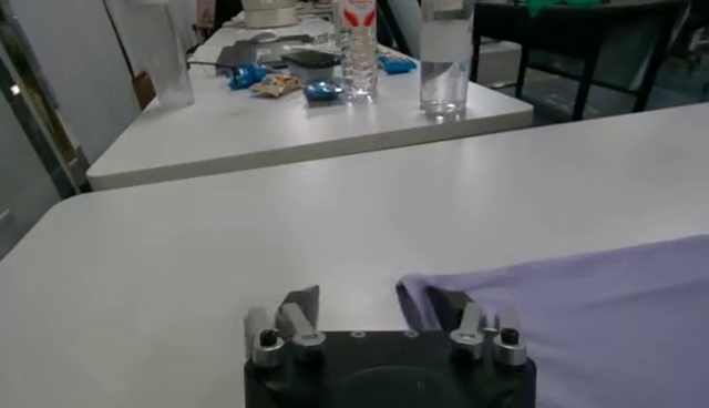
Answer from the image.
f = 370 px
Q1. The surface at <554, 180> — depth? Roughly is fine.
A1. It's roughly 34 cm from the lens.

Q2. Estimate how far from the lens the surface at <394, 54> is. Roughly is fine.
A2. Roughly 94 cm from the viewpoint.

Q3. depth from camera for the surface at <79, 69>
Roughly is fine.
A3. About 178 cm from the camera.

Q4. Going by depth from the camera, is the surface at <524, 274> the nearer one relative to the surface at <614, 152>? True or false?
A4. true

